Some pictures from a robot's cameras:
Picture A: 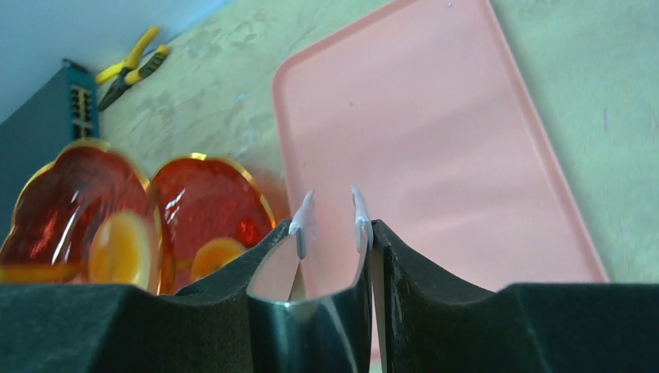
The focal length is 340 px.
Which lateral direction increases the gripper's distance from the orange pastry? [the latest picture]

Right

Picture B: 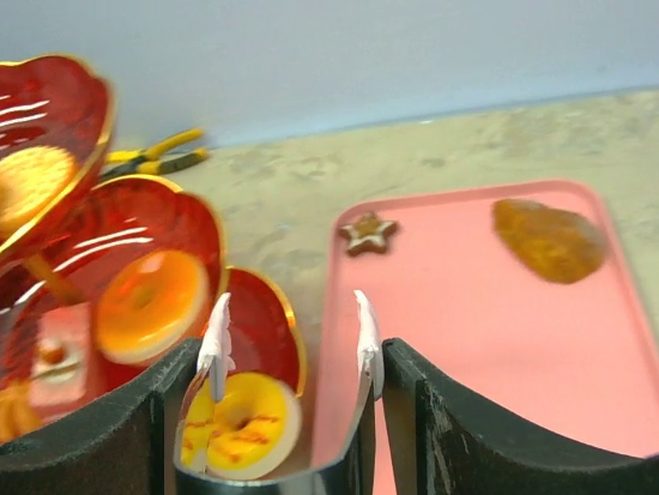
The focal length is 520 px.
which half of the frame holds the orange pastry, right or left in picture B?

Left

